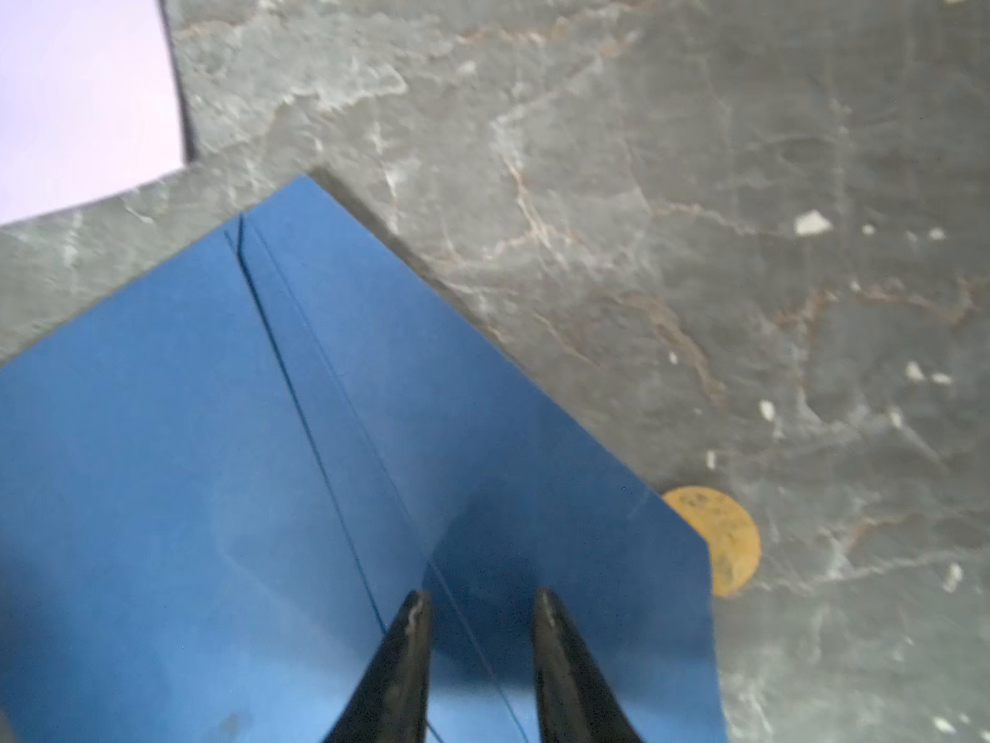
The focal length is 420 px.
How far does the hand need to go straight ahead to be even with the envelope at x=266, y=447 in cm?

1.5 cm or so.

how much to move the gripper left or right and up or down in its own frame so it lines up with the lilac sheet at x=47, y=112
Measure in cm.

In the end effector's frame, pointing the fingers straight at the lilac sheet at x=47, y=112 calls for a shift of 10.1 cm to the left and 9.5 cm up.

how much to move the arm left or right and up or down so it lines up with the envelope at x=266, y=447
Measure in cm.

5.1 cm to the left and 3.1 cm up in the gripper's own frame.

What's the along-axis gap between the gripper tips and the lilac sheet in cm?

About 4.6 cm along the axis.

